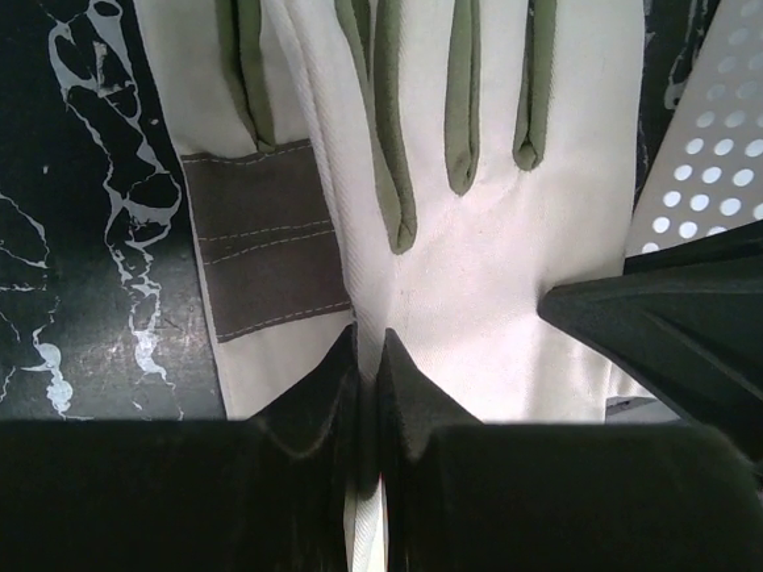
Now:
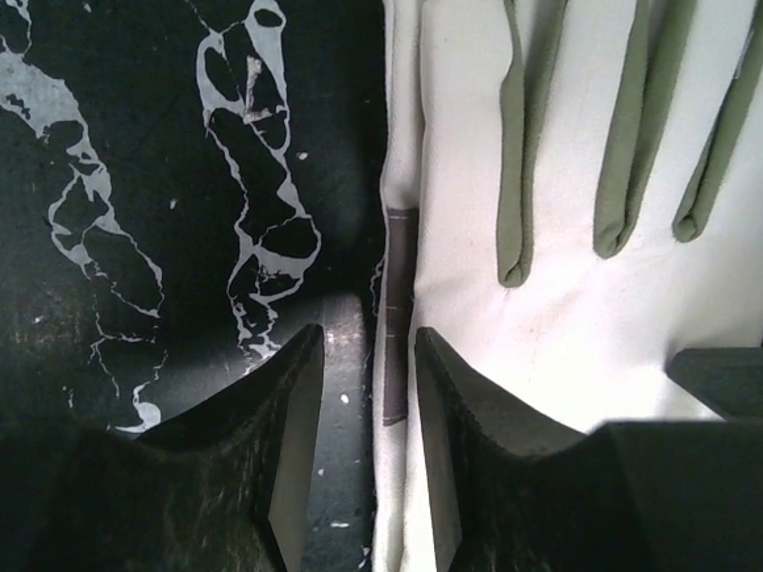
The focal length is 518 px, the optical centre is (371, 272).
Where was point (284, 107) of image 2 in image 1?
[132, 81]
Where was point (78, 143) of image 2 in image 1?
out of view
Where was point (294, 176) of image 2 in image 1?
[149, 139]
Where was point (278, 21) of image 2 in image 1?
[115, 11]
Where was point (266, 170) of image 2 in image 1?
[124, 135]
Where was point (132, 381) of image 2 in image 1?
[30, 326]
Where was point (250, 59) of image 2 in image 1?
[96, 44]
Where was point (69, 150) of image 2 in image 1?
out of view
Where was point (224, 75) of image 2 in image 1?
[75, 58]
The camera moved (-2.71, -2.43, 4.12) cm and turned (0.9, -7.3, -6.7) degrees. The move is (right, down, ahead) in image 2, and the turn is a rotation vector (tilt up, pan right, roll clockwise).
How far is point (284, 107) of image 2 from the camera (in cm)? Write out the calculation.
Match in image 1: (132, 81)
Lens distortion: small
Corrected for the turn = (132, 81) rotated by (-0.9, 7.3, 6.7) degrees = (231, 77)
Disparity in x = 231 - 284 = -53 px
Pixels from centre = 231 - 371 = -140 px
Depth = (focal length · move right - pixels from centre · move ahead) / disparity = (518 · (-2.71) - (-140) · 4.12) / (-53) = (-1403.78 - (-576.8)) / (-53) = -826.98 / (-53) = 15.6 cm
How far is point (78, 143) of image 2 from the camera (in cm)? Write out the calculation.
Match in image 1: out of view, so can't triangulate
Depth ≈ 13.6 cm
